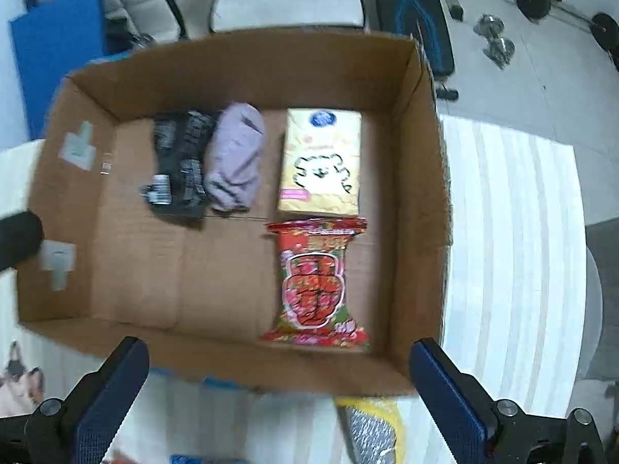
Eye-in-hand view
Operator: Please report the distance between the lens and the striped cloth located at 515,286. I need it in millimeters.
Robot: Roughly 268 millimeters from the viewpoint.
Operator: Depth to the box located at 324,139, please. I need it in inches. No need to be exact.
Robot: 10 inches from the camera.
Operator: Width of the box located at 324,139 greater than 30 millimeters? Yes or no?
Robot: Yes
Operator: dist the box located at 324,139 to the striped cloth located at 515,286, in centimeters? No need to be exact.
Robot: They're about 26 centimeters apart.
